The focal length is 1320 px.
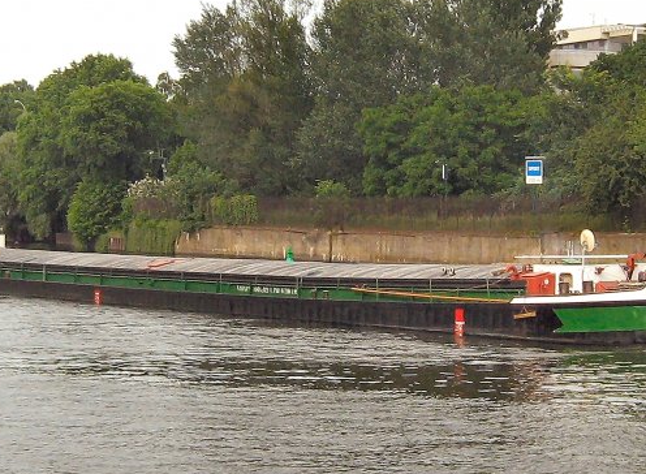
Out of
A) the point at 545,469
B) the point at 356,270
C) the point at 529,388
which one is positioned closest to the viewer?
the point at 545,469

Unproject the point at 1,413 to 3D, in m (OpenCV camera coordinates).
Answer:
(-8.21, 4.52, 33.58)

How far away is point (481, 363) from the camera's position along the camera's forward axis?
135ft

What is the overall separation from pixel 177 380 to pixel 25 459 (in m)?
10.2

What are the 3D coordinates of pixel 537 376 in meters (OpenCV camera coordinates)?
(6.18, 4.04, 38.55)

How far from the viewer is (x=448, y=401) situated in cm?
3456

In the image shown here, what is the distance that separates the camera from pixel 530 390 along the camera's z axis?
3643 centimetres

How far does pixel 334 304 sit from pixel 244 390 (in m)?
16.1

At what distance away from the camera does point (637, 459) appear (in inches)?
1122

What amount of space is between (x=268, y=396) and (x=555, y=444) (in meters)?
8.80

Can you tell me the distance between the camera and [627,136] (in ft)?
252

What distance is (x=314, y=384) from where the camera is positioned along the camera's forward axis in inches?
1476

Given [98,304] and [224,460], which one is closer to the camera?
[224,460]

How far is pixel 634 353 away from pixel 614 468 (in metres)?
15.3

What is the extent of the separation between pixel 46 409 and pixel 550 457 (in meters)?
13.2

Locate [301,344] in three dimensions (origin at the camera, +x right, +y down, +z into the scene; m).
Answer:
(-0.76, 3.78, 46.62)

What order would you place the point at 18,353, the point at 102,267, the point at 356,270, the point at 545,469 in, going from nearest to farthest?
the point at 545,469 < the point at 18,353 < the point at 356,270 < the point at 102,267

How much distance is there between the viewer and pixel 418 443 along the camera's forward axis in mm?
29752

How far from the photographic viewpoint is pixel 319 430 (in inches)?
1228

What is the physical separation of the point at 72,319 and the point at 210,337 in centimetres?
993

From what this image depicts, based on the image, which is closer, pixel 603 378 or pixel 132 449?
pixel 132 449

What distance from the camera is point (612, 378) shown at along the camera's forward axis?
38096 millimetres

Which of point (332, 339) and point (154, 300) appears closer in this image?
point (332, 339)
